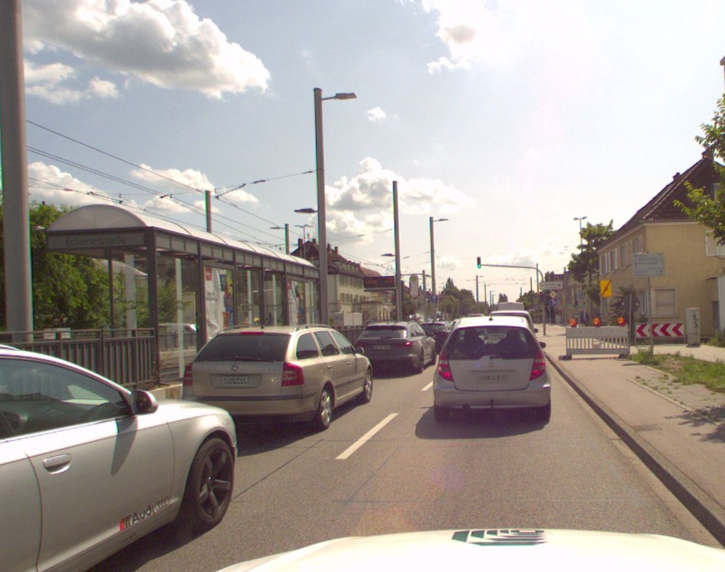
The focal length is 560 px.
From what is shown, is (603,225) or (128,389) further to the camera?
(603,225)

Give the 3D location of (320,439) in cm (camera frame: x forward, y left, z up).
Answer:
(746, 45, -195)

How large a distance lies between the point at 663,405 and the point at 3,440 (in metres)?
7.80

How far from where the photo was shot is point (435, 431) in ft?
25.0

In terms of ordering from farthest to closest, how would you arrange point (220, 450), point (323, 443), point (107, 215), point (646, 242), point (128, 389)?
point (646, 242)
point (107, 215)
point (323, 443)
point (220, 450)
point (128, 389)

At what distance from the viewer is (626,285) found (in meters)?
31.0

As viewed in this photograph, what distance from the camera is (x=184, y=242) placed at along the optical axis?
1126cm

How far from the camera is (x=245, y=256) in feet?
44.3

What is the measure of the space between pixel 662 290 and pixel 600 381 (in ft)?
60.3

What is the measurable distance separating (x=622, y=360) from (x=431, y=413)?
935cm

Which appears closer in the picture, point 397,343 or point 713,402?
point 713,402

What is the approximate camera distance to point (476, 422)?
7992mm

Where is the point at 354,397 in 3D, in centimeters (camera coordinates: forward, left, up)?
(1047, 3, -201)

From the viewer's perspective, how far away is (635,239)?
29.0 metres

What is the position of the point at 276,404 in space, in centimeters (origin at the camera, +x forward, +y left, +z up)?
(736, 96, -146)

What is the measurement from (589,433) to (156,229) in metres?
7.71

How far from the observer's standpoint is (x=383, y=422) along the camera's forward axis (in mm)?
8425

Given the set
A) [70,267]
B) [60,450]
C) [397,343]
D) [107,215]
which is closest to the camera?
[60,450]

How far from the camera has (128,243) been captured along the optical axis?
10487mm

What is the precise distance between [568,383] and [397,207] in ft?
66.5

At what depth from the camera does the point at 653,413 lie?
7228mm

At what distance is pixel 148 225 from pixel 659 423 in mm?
8742

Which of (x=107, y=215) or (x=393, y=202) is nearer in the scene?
(x=107, y=215)
